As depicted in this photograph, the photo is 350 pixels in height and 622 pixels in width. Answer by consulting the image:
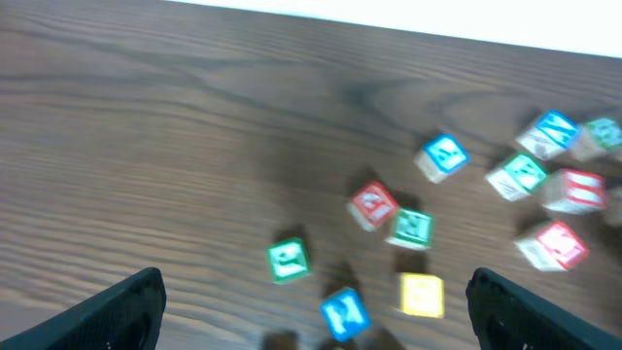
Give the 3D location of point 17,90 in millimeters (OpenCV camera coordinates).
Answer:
(-327, -93, 345)

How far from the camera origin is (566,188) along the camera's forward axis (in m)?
0.280

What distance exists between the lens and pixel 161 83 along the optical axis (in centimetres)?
34.9

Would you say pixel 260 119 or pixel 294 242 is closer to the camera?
pixel 294 242

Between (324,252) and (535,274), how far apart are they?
194mm

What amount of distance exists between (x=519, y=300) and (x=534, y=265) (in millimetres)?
272

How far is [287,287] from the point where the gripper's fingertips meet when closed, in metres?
0.198

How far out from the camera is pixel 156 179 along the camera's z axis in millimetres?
313

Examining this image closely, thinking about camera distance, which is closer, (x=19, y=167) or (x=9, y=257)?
(x=9, y=257)

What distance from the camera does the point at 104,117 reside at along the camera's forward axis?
13.20 inches

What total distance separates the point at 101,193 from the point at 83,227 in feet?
0.113

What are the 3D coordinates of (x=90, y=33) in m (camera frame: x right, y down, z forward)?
(-0.265, -0.169, 0.371)

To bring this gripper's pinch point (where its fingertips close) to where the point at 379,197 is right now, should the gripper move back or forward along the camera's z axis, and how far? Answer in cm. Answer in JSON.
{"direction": "forward", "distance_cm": 18.0}

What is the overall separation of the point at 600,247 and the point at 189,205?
1.281 feet

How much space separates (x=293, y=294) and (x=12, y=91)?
37.7cm

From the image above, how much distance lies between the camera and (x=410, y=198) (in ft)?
1.006

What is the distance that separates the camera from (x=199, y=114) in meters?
0.336

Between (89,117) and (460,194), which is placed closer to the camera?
(460,194)

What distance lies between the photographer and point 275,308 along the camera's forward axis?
27.5 centimetres

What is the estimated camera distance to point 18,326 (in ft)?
0.886

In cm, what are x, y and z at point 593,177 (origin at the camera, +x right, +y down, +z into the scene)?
(25.2, 0.2, 28.1)

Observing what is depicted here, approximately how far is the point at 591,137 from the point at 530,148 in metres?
0.050

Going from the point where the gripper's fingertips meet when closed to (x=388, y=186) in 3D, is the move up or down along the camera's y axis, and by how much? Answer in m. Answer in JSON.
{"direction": "up", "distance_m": 0.023}

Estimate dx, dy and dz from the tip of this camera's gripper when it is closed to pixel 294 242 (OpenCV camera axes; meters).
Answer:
(-0.014, 0.022, 0.168)

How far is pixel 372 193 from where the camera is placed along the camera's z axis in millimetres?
277

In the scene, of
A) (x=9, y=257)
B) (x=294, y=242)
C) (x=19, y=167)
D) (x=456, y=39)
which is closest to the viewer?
(x=294, y=242)

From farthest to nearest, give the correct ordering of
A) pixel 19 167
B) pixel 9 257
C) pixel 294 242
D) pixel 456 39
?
pixel 456 39 → pixel 19 167 → pixel 9 257 → pixel 294 242
